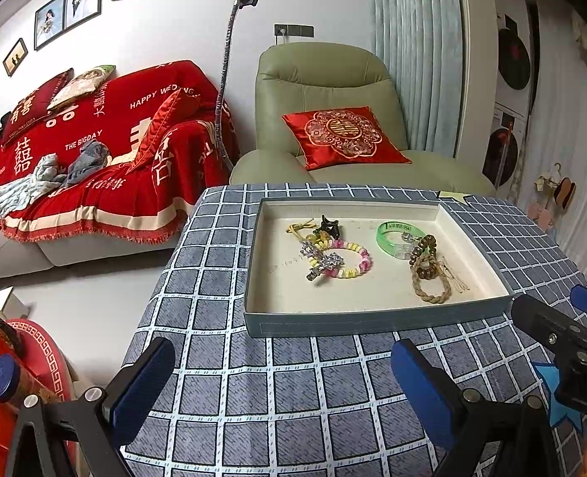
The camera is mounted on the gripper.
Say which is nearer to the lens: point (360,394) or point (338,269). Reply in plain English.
Between point (338,269) and point (360,394), the nearer to the camera turns out to be point (360,394).
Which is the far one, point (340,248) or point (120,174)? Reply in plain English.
Depth comparison of point (340,248) and point (120,174): the farther is point (120,174).
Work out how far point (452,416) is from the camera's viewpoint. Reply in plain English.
Point (452,416) sits 53 millimeters from the camera.
